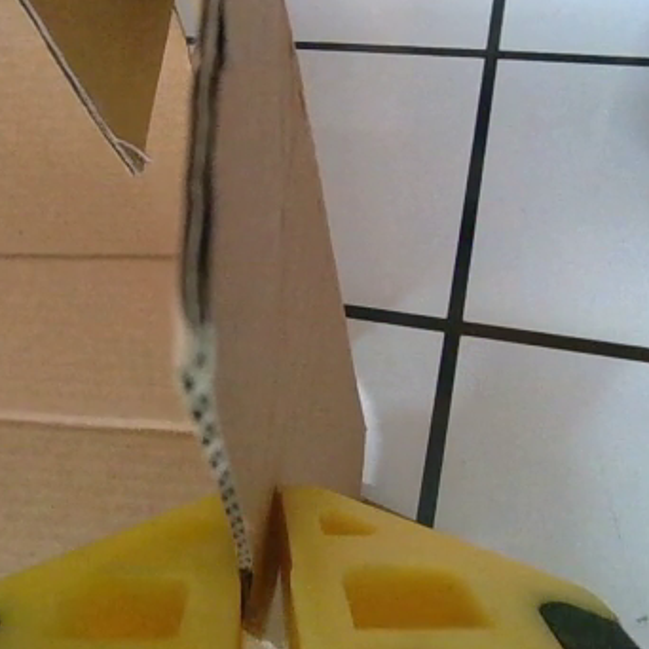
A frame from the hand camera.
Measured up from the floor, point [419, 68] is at 0.0 centimeters.
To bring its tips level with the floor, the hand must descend 8.0 centimeters.
